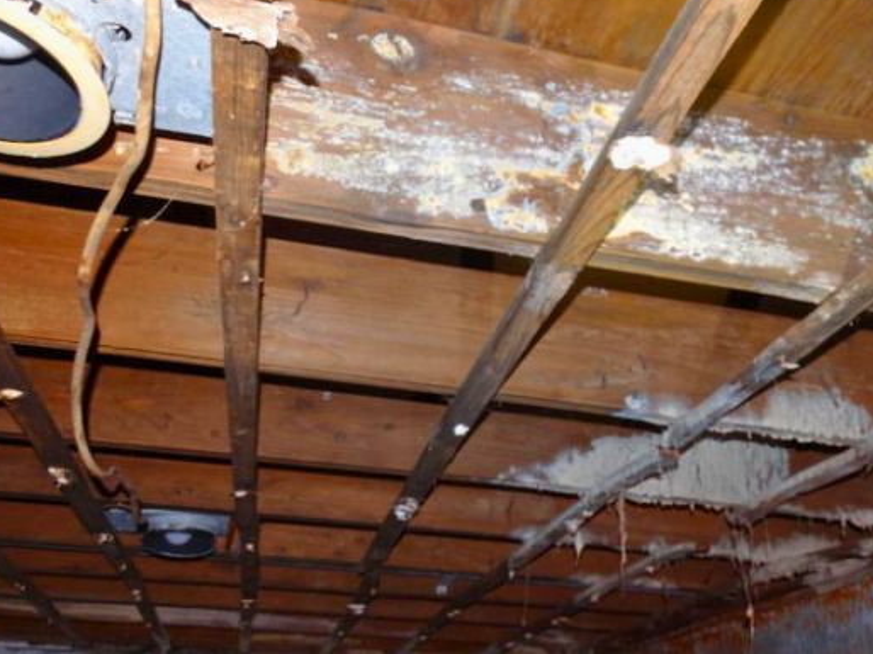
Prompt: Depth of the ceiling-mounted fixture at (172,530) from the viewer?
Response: 223.4 cm from the camera.

